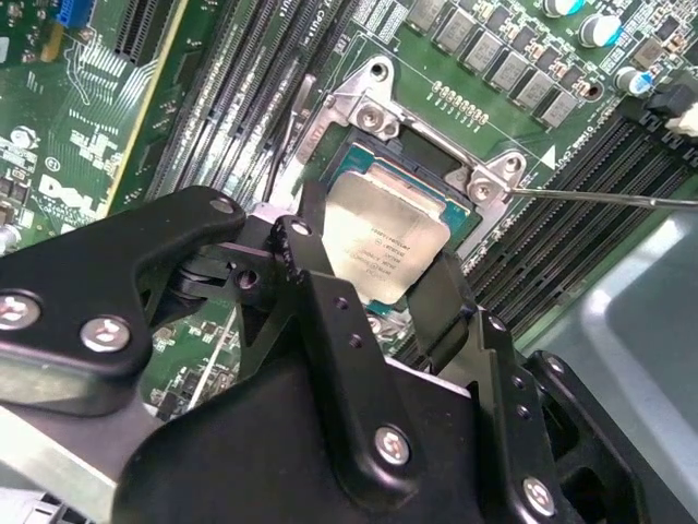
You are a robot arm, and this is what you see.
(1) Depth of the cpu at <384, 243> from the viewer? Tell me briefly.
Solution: The distance from the camera to the cpu at <384, 243> is 15.0 cm.
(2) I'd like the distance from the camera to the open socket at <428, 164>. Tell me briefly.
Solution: The open socket at <428, 164> lies at roughly 15.0 cm from the camera.
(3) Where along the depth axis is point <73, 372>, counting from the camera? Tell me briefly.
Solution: The distance from the camera to point <73, 372> is 5.6 cm.
